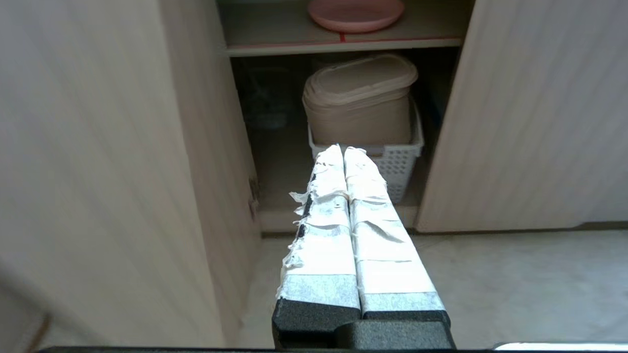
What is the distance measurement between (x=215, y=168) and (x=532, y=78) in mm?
544

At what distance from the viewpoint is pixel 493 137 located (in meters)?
0.626

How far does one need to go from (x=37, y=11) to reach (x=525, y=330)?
3.012 feet

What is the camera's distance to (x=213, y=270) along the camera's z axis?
1.758ft

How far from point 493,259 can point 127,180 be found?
0.832m

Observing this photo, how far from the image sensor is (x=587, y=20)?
18.61 inches

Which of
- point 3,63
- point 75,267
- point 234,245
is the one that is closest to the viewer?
point 3,63

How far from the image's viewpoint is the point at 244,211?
0.711m

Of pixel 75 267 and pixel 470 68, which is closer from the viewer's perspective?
pixel 75 267

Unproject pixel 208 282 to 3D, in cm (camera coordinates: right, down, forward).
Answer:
(-16.6, 16.8, 51.7)

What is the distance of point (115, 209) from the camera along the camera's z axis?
309mm

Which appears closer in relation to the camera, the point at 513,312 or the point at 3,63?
the point at 3,63

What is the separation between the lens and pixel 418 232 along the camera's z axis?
2.897 ft

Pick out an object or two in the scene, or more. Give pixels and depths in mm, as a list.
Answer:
- pink dish [356,10]: 720 mm

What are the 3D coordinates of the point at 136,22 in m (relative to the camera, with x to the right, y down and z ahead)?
(-0.179, -0.156, 0.333)

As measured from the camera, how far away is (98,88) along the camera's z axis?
285 mm

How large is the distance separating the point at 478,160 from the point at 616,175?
31.3 cm

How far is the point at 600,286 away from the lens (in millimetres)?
750
